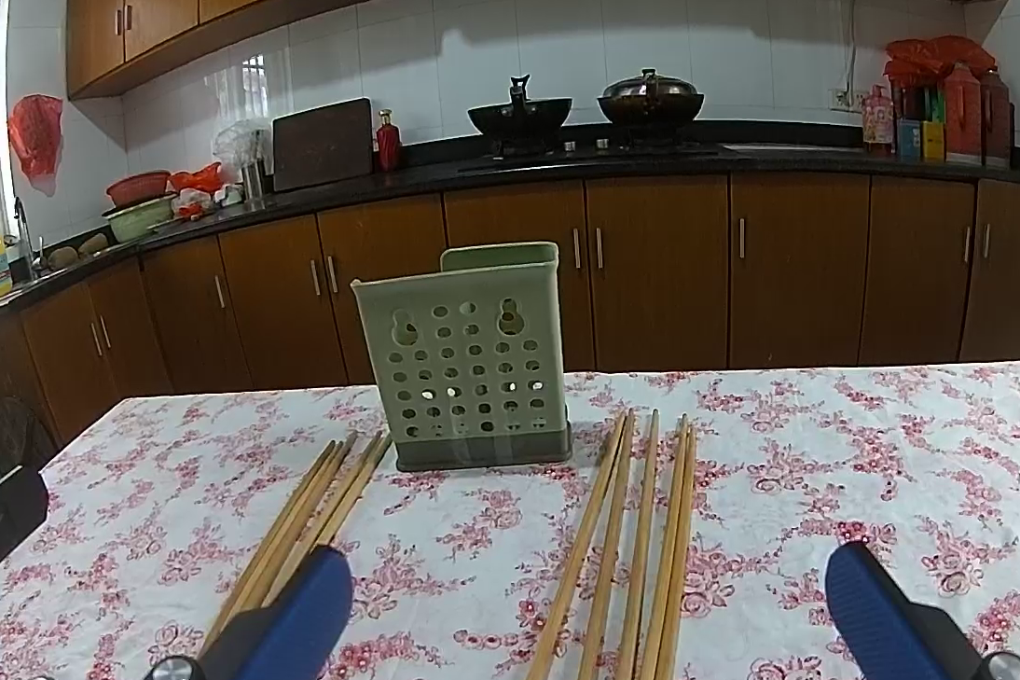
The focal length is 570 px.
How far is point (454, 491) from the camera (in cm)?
37.8
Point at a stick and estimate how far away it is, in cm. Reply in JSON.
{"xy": [652, 437], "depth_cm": 41.9}
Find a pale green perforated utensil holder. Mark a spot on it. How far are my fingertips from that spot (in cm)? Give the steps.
Where the fingertips would meet: at (595, 551), depth ≈ 12.9 cm
Pale green perforated utensil holder: at (465, 341), depth ≈ 36.2 cm
Ahead = object depth − fingertip depth = 36.2 − 12.9 = 23.3 cm
Right of the fingertips ≈ -8.1 cm
Down from the fingertips ≈ -6.9 cm
Straight-line distance = √(ahead² + right² + down²) = √(23.3² + (-8.1)² + (-6.9)²) = 25.6 cm
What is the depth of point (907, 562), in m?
0.281
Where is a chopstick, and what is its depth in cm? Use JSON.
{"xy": [688, 480], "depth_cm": 36.8}
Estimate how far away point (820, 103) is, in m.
1.782
